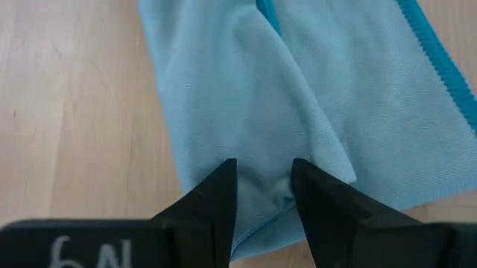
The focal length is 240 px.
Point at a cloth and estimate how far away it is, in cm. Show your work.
Position in the image: (247, 112)
Edge pixels: (169, 134), (458, 67)
Span in the image = √((458 − 169)² + (134 − 67)²) = 297 px
Actual span ≈ 13.8 cm
Depth = focal length × actual span / span in the image = 240 × 13.8 / 297 = 11.2 cm
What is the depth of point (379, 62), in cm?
11.4
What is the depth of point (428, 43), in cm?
11.3
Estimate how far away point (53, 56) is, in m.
0.14
